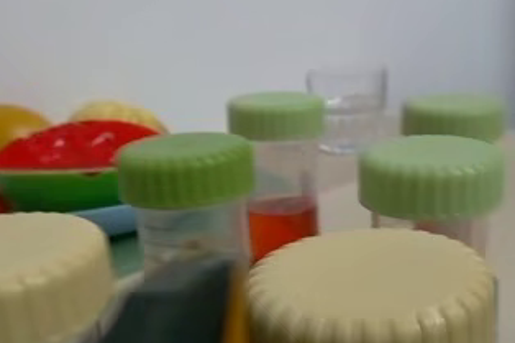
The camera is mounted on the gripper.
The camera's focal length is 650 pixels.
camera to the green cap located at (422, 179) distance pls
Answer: 0.144 m
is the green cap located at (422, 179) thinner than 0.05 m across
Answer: yes
